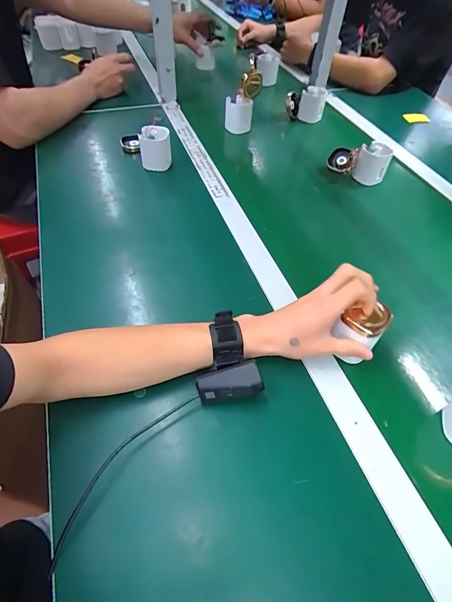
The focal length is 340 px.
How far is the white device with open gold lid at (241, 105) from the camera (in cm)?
78.0
